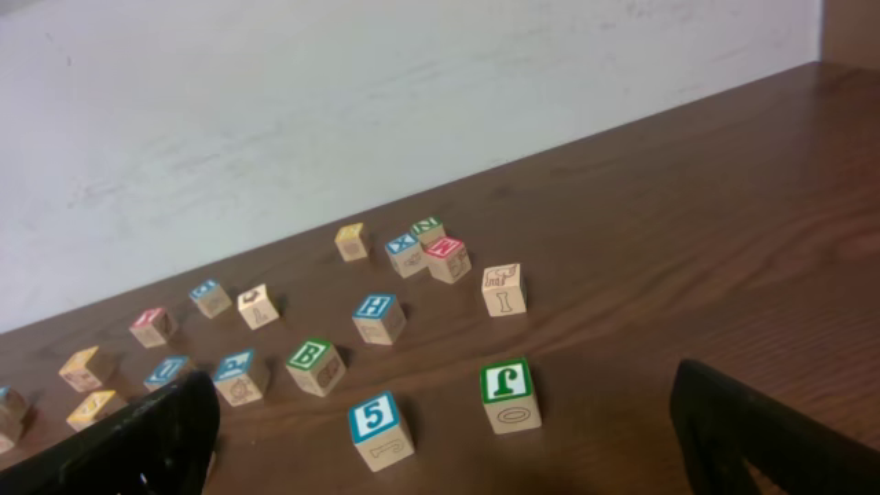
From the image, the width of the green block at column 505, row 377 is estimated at 1.2 in.
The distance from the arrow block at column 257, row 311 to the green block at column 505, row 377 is 11.2 in.
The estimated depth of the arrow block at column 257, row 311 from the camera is 17.7 in.
